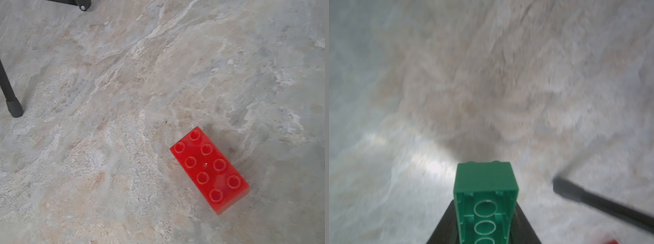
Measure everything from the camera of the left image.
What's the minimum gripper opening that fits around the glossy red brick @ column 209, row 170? The glossy red brick @ column 209, row 170: about 3.1 cm.
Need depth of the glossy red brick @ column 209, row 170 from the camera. It's 19.2 cm away.
